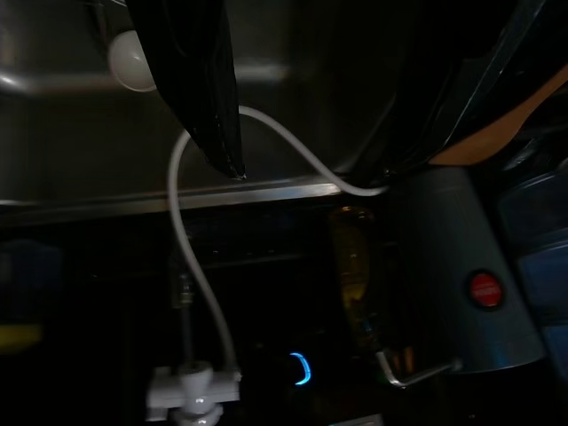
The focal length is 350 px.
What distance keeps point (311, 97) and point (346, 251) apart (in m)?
0.238

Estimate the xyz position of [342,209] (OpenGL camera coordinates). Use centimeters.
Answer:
(8.9, 1.7, -55.4)

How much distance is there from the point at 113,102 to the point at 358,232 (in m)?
0.421

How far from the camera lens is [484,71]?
0.064 m

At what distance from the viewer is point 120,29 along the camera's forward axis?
44.2cm

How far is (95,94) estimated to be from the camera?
49.9 cm

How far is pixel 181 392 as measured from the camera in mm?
321

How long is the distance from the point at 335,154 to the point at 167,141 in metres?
0.240

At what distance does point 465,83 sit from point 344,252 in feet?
1.603

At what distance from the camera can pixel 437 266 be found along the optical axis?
421 millimetres

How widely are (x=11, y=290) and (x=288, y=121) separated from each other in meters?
0.440

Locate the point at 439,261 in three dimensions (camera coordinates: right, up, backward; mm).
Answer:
(186, -49, -421)

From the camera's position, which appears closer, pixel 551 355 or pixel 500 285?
pixel 500 285

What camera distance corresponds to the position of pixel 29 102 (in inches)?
18.61

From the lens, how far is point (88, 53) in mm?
463

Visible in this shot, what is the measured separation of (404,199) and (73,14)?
1.547ft

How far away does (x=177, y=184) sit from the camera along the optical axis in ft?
1.601

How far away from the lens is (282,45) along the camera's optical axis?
506 millimetres

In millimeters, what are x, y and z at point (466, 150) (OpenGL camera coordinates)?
(205, 80, -395)

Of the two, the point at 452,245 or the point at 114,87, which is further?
the point at 114,87

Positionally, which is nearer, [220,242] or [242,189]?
[242,189]
